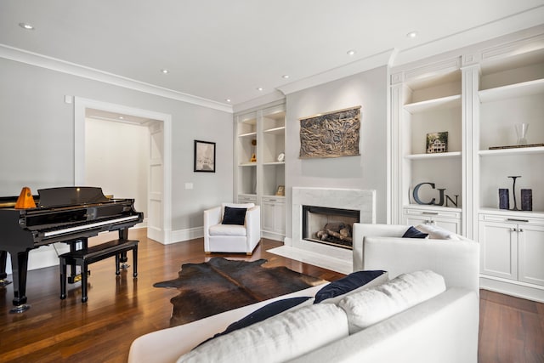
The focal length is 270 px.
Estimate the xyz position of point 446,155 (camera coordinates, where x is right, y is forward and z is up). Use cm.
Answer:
(202, 309, 30)

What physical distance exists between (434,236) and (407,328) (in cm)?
156

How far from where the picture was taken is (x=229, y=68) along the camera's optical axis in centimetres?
383

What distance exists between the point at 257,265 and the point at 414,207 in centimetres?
215

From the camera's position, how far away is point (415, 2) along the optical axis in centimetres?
238

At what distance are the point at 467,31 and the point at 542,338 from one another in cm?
287

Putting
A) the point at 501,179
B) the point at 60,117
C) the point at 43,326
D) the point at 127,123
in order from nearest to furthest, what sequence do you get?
the point at 43,326
the point at 501,179
the point at 60,117
the point at 127,123

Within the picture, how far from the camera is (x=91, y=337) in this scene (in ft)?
6.55

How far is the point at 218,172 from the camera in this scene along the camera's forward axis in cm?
569

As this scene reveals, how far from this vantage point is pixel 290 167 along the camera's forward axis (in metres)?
4.62

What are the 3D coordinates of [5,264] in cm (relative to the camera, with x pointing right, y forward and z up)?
(-293, 294, -92)

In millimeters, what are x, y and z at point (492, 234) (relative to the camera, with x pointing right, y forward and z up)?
(2330, 2818, -557)

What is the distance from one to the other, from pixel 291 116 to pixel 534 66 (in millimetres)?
3047

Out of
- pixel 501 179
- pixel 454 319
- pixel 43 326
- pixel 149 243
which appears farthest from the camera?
pixel 149 243

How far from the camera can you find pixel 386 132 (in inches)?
137

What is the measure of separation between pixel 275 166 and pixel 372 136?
2462 millimetres

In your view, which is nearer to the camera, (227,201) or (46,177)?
(46,177)

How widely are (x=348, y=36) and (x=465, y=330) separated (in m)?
2.90

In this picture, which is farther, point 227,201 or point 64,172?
point 227,201

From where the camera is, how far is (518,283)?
105 inches

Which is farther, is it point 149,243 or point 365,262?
point 149,243

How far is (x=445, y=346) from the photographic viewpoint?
98 centimetres

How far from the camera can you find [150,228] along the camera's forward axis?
17.5 ft
